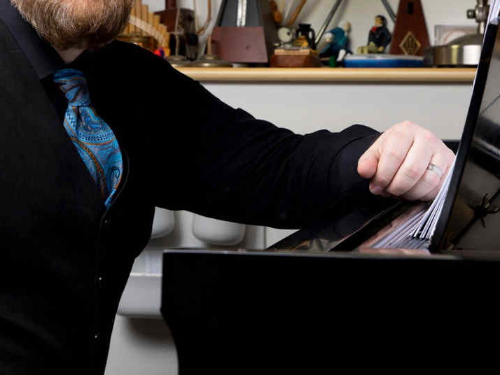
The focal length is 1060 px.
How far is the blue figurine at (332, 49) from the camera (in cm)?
250.6
